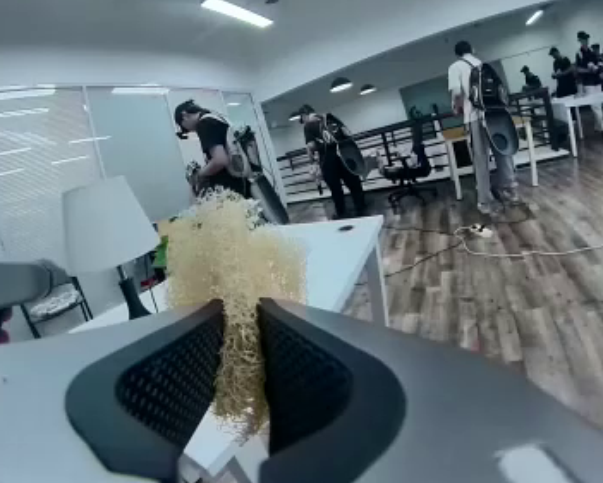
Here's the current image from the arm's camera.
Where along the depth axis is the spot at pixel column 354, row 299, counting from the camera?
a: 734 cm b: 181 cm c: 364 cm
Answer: b
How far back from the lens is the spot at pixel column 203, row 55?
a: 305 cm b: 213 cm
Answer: a
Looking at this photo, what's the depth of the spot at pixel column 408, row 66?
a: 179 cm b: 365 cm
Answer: b
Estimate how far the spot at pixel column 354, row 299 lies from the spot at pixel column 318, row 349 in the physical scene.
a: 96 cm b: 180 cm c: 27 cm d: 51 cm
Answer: b
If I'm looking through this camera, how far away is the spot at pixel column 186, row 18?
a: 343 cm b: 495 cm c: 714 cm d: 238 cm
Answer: d
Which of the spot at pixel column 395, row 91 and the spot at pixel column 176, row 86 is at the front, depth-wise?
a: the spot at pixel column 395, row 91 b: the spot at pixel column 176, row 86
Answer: b
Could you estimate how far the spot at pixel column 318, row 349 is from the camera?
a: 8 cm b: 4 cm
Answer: a
